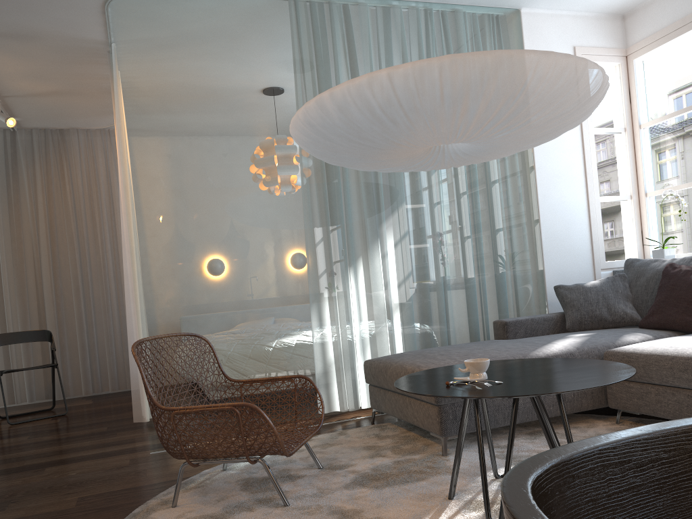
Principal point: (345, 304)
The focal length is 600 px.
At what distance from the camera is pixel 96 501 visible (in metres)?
2.70

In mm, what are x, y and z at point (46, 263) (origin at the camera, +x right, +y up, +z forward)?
(-3005, 407, 5991)

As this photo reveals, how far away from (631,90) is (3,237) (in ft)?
19.1

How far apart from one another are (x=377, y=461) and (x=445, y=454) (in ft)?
1.08

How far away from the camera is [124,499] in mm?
2696

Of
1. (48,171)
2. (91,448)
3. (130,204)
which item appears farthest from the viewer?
(48,171)

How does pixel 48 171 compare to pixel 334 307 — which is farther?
pixel 48 171

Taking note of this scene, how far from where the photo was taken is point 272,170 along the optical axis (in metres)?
3.77

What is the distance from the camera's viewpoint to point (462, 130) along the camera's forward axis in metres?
2.47

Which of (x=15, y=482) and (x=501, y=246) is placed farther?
(x=501, y=246)

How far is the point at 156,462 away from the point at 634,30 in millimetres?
4616

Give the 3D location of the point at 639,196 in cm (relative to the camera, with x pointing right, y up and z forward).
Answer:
(231, 85, 471)

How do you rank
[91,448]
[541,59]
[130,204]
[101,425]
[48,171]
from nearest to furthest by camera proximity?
1. [541,59]
2. [130,204]
3. [91,448]
4. [101,425]
5. [48,171]

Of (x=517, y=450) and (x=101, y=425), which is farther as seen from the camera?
(x=101, y=425)

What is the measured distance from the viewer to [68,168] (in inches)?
240

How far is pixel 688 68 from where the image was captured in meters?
27.2

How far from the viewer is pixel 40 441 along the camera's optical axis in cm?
420

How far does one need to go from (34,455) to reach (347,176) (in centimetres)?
268

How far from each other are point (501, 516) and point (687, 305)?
6.89 feet

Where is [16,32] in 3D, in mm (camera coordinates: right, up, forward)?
(-2216, 1828, 4020)

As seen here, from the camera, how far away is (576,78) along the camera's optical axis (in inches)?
91.0

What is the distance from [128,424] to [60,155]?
3126mm

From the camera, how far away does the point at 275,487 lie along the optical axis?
2381 millimetres
